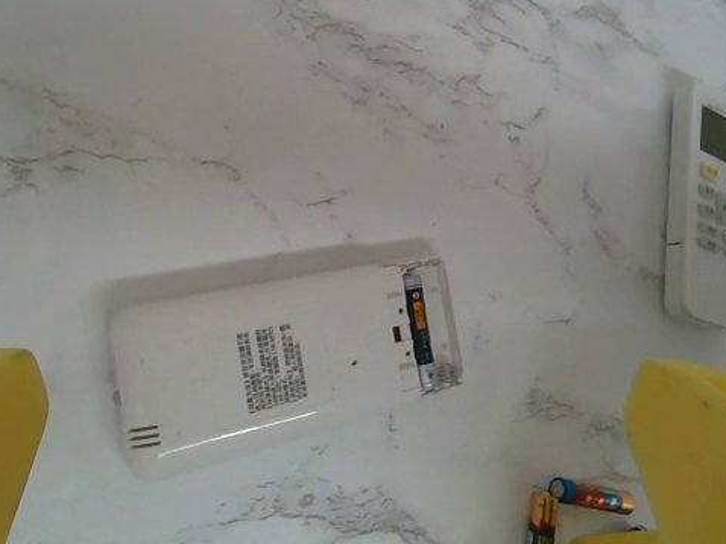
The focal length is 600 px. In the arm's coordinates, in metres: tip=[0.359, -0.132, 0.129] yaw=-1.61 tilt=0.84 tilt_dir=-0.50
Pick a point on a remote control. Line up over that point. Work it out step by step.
Remote control: at (280, 356)
Where the gripper would land: (192, 357)
Gap right in the picture ≈ 0.029 m
Gap up in the picture ≈ 0.000 m
Picture right, in the arm's axes = (cos(yaw), sin(yaw)) = (cos(-1.61), sin(-1.61)) = (-0.039, -0.999)
Picture up, in the arm's axes = (-sin(yaw), cos(yaw)) = (0.999, -0.039)
Move = gap right × picture right + gap up × picture up = 0.029 × (-0.039, -0.999) + 0.000 × (0.999, -0.039) = (-0.001, -0.029) m
Target = tip + move = (0.359, -0.132) + (-0.001, -0.029) = (0.358, -0.161) m
Length of the move = √((-0.001)² + (-0.029)²) = 0.029 m
Already lined up (within 0.02 m)? 0.029 ≥ 0.02, so no
